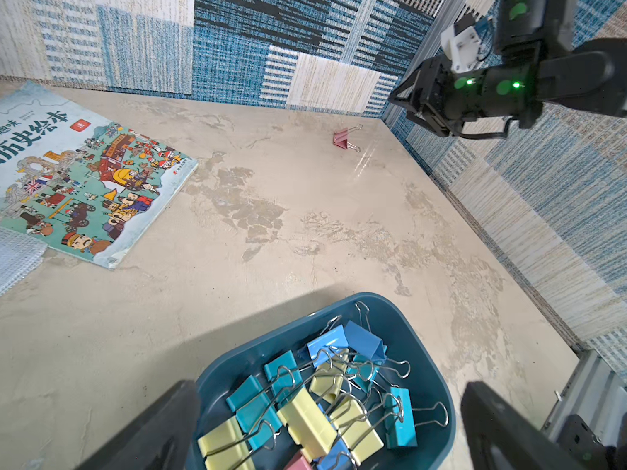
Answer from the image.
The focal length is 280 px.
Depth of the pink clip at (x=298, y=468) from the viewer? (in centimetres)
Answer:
roughly 23.8 centimetres
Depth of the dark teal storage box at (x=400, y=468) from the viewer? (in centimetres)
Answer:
roughly 26.8 centimetres
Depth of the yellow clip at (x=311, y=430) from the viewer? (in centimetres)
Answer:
roughly 24.2 centimetres
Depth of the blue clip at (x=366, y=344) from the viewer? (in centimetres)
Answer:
roughly 31.7 centimetres
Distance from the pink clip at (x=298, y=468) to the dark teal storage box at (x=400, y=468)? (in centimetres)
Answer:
roughly 10.2 centimetres
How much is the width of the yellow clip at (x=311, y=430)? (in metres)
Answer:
roughly 0.036 metres
